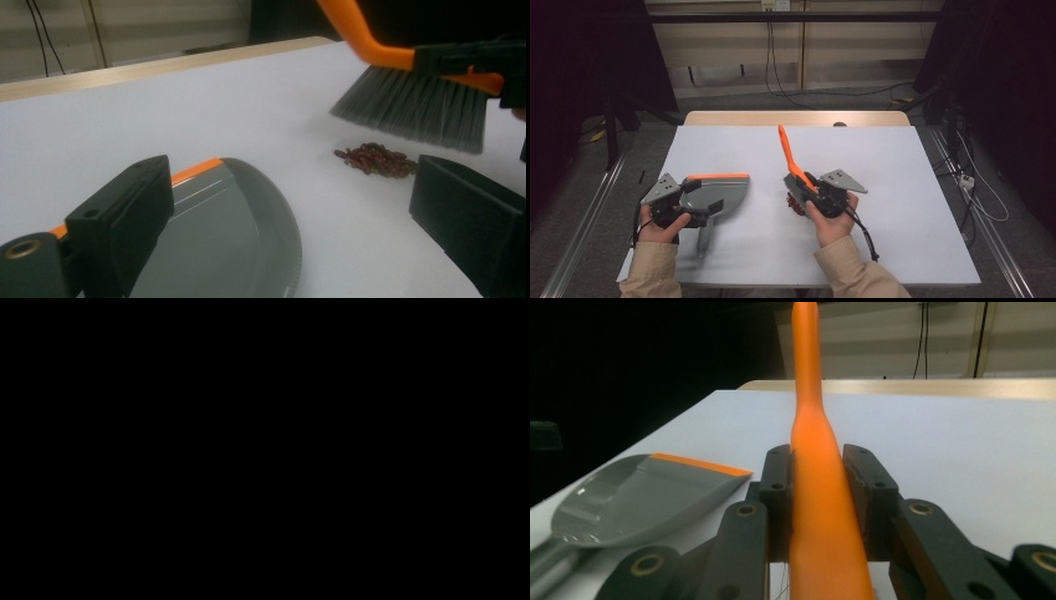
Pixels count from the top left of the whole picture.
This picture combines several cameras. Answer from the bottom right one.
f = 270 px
**Question:** How much farther from the viewer is the handle near (809, 395) than pixel (754, 584)?
**Answer:** Approx. 73 mm

**Question:** Quick one: depth of pixel (885, 438)?
**Answer:** Approx. 294 mm

**Question:** Compute the norm of the vector from pixel (1023, 419) to the handle near (809, 395).
**Answer:** Approx. 271 mm

**Question:** Camera distance of pixel (650, 481)?
**Answer:** Approx. 328 mm

**Question:** Say which is nearer to the lens: pixel (943, 360) or pixel (860, 575).
**Answer:** Pixel (860, 575)

